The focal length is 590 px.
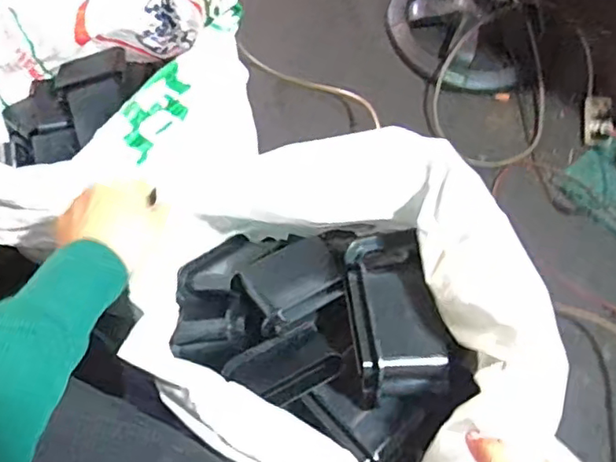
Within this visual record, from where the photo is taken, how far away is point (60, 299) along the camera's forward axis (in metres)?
0.396

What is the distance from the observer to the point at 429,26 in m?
1.378

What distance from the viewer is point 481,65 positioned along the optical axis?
1360 mm

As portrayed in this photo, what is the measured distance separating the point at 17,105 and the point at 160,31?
0.251 metres

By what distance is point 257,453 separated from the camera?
1.724 feet

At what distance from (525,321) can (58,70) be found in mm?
755

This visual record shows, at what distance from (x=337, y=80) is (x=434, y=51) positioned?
0.235m

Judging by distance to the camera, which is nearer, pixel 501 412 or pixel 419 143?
pixel 501 412

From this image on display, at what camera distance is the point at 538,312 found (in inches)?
19.05

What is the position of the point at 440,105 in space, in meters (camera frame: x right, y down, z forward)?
(0.291, -0.276, 1.304)

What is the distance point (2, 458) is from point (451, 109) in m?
1.158

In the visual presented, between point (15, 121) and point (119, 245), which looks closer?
point (119, 245)

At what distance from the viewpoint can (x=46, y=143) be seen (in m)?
0.842

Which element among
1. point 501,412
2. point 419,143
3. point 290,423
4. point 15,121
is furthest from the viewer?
point 15,121

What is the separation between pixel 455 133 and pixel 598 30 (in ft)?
1.572

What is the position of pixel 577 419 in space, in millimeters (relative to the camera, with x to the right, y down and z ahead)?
(516, 360, 1173)

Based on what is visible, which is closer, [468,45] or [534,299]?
[534,299]

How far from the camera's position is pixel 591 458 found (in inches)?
44.55

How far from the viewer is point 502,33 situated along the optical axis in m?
1.475

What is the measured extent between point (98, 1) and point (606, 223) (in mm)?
1053

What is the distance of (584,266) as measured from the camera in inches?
48.14

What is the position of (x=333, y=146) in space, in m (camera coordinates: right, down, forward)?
(0.027, -0.088, 0.615)

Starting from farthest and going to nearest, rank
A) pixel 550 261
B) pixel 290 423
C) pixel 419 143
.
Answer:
pixel 550 261, pixel 419 143, pixel 290 423
